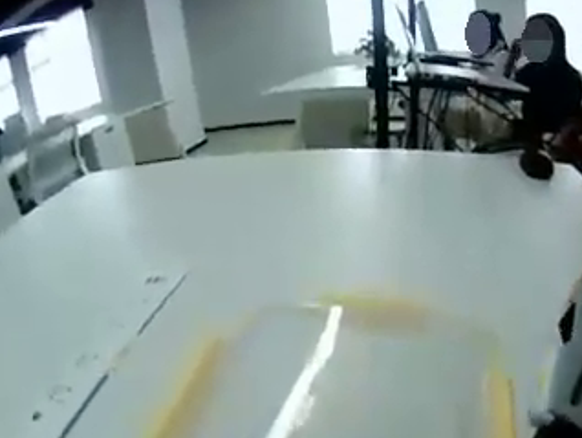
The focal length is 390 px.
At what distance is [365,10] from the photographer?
423.3cm

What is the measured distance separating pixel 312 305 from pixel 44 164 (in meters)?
2.453

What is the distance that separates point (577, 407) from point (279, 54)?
5091 mm

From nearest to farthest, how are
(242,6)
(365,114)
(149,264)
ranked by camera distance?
(149,264) < (365,114) < (242,6)

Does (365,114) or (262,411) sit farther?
(365,114)

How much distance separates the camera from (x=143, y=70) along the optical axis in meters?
3.956

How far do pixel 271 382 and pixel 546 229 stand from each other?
1.265 ft

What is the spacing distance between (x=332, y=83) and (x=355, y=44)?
2.541m

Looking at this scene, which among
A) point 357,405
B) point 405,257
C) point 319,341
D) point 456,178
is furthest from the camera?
point 456,178

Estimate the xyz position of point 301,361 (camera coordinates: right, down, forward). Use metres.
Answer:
(0.007, 0.105, 0.271)

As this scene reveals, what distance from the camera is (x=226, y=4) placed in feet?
14.862

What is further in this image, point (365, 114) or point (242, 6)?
point (242, 6)

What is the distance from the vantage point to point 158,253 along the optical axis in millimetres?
468

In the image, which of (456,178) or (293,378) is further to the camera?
(456,178)

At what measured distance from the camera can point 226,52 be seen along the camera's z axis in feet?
15.741

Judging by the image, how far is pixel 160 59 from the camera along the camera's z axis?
3.927m

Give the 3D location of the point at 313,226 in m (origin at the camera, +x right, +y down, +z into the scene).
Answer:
(0.028, 0.009, 0.476)

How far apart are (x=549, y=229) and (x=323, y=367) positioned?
35.2cm

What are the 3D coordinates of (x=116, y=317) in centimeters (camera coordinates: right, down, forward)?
(-17.9, 9.3, 35.3)

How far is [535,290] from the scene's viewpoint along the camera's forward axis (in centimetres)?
30.8

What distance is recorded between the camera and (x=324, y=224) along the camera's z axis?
477mm

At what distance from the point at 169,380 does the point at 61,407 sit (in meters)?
0.102

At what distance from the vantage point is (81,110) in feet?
16.153
